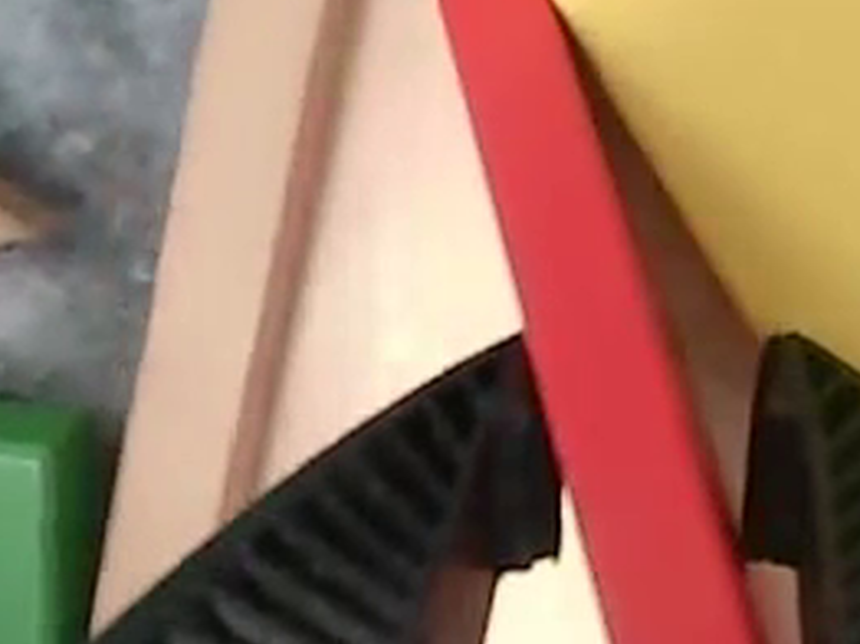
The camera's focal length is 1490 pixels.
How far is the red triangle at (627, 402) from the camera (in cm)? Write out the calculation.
Real size ≈ 1.1 cm
Edges: (549, 425), (688, 385)
Size in pixels = sqrt((688 - 549)^2 + (425 - 385)^2) = 145 px
Distance from the camera = focal length * real size / size in pixels = 1490 * 1.1 / 145 = 11.3 cm
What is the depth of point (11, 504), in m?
0.138
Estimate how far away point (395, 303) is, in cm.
14.5
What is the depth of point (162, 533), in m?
0.146
